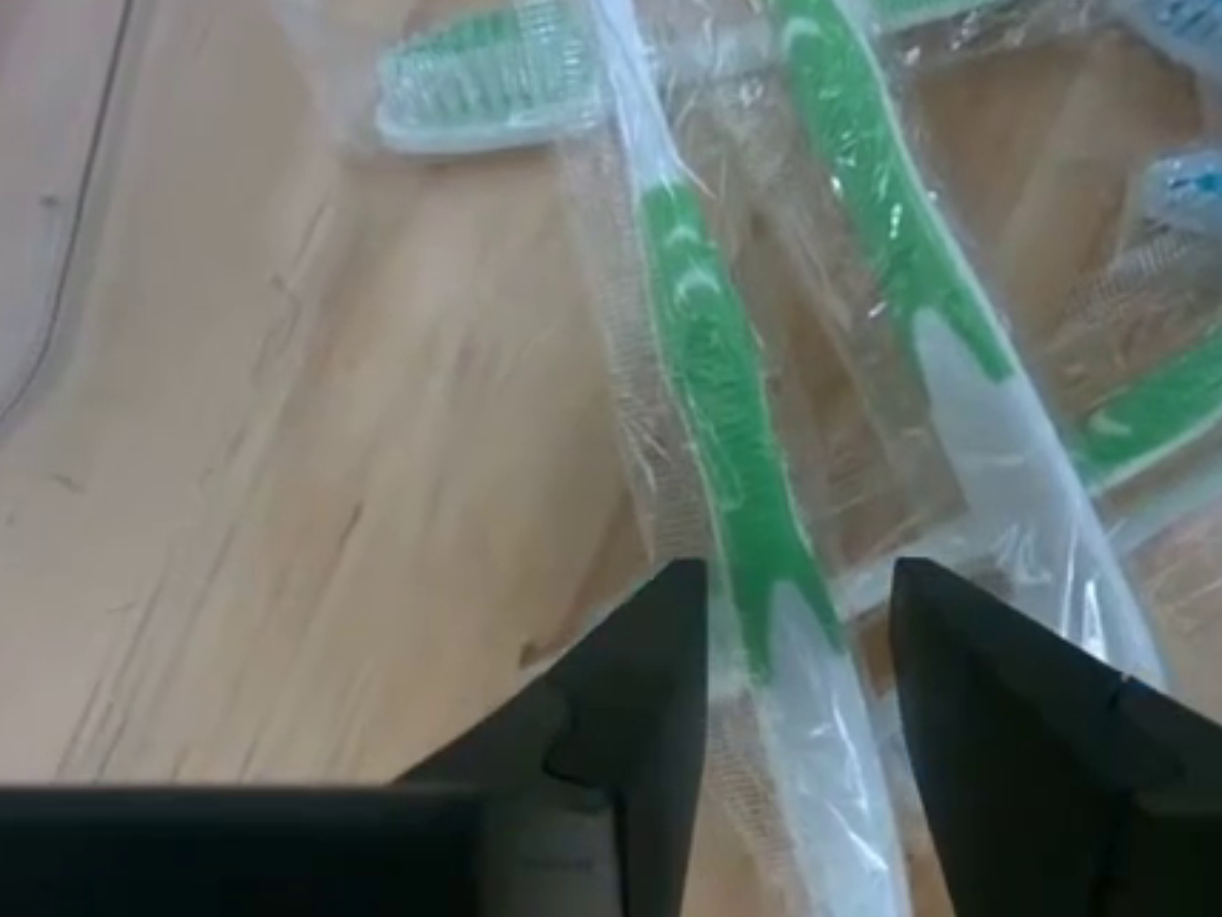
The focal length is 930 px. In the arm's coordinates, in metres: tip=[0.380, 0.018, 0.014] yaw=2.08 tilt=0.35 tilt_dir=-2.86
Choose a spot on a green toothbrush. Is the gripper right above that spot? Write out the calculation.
Green toothbrush: pixel (489, 89)
Going straight down, the gripper lands at: (798, 585)
Gap right in the image ≈ -0.041 m
Gap up in the image ≈ 0.065 m
Image right, in the arm's axes = (cos(yaw), sin(yaw)) = (cos(2.08), sin(2.08)) = (-0.487, 0.873)
Image up, in the arm's axes = (-sin(yaw), cos(yaw)) = (-0.873, -0.487)
Move = gap right · image right + gap up · image up = -0.041 · (-0.487, 0.873) + 0.065 · (-0.873, -0.487) = (-0.037, -0.067) m
Target = tip + move = (0.380, 0.018) + (-0.037, -0.067) = (0.343, -0.049) m
Distance to move = √((-0.037)² + (-0.067)²) = 0.077 m
Lined up (within 0.02 m)? 0.077 ≥ 0.02, so no
